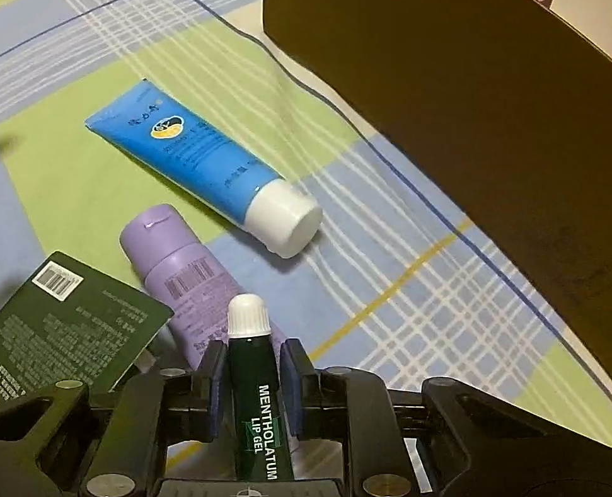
[INFO] distance from the bench located at 408,306 to the purple bottle located at 187,287: 4 in
[INFO] distance from the surface at 46,207 to the green lip gel tube located at 254,407: 6 in
[INFO] distance from the surface at 452,291 to the surface at 123,370: 6 in
[INFO] distance from the surface at 154,382 to the surface at 160,199: 5 in
[INFO] distance from the surface at 473,17 to the surface at 63,278: 8 in
